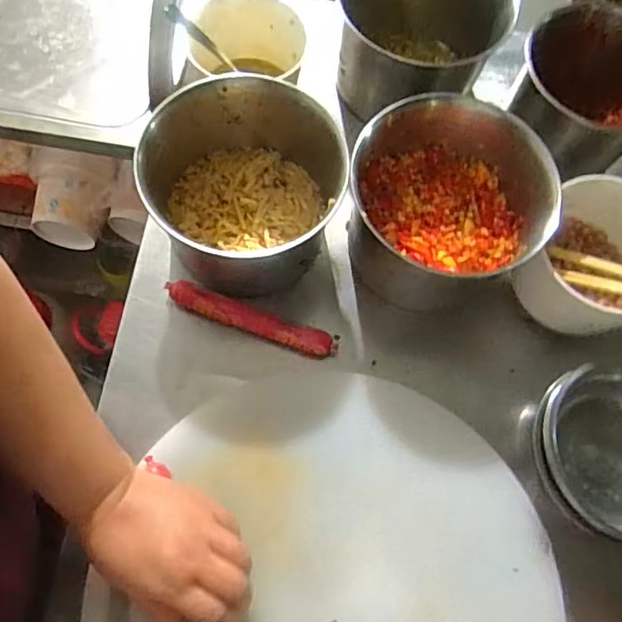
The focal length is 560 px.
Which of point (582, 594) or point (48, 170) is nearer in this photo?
point (582, 594)

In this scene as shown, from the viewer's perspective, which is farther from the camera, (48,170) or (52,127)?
(48,170)

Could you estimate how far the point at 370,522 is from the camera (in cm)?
49.1

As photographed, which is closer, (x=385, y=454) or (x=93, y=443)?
(x=93, y=443)

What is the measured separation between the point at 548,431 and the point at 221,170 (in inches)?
15.76

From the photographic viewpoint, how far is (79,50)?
761mm

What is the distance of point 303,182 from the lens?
23.25 inches

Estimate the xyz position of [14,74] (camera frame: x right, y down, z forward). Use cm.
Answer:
(-38.9, -30.9, 74.5)

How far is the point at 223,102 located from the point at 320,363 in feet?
0.871

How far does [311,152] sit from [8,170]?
2.097 feet

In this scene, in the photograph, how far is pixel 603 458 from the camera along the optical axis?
0.515 meters

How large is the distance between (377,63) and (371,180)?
0.138 m

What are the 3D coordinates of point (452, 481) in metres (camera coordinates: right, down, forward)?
(0.126, 0.153, 0.501)

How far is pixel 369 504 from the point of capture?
49.5 cm

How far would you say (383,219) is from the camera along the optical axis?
55.9 centimetres

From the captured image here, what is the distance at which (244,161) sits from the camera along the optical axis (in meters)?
0.594

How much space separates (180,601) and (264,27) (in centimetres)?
57.5

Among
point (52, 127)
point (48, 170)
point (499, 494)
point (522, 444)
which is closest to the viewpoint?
point (499, 494)

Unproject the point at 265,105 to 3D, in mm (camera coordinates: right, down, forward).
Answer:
(-44, -194, 544)

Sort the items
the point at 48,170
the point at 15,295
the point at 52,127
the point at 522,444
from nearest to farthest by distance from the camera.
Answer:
the point at 15,295 < the point at 522,444 < the point at 52,127 < the point at 48,170

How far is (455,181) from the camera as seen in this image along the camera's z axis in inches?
22.91

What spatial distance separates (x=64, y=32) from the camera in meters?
0.776

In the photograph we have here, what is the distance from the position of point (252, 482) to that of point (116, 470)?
14.1 cm
